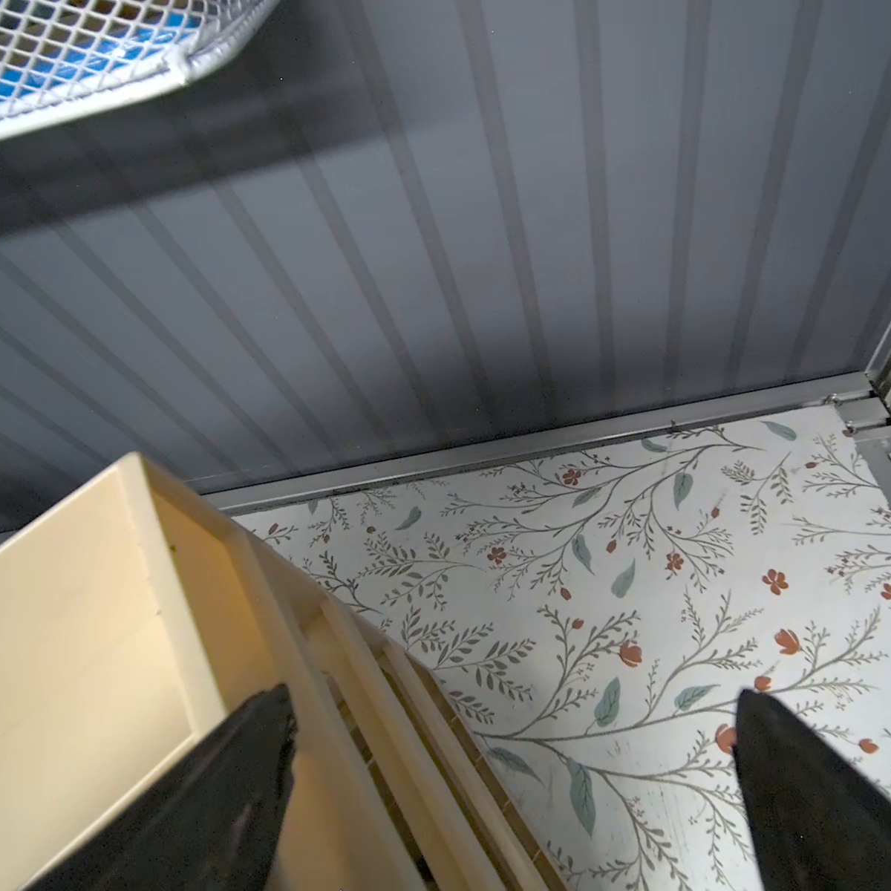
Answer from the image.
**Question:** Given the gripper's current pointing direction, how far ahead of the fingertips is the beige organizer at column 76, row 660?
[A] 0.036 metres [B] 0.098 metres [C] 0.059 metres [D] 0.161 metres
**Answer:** [C] 0.059 metres

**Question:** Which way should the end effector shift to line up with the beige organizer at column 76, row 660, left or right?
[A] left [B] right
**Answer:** [A] left

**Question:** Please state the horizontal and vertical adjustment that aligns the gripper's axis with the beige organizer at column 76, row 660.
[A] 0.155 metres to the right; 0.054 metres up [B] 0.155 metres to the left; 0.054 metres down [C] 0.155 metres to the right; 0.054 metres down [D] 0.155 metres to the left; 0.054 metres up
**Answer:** [B] 0.155 metres to the left; 0.054 metres down

